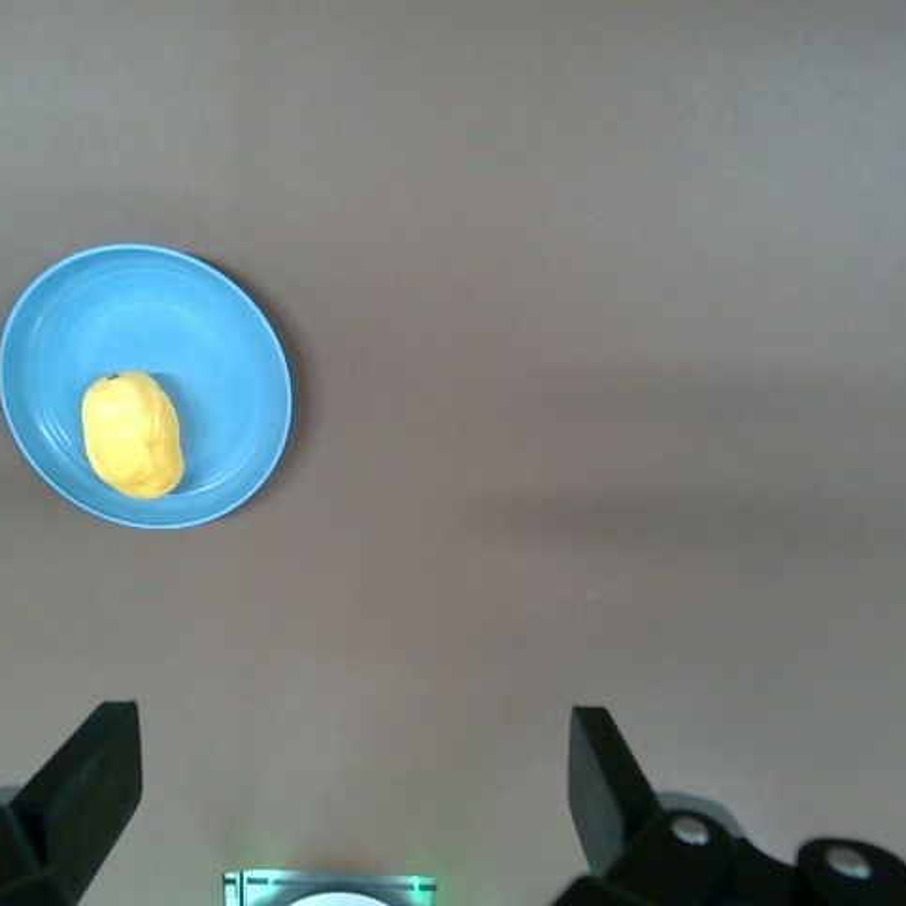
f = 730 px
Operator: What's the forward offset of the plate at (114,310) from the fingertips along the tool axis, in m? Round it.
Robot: About 0.35 m.
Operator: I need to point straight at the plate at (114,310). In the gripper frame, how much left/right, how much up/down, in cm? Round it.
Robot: 19 cm left / 12 cm up.
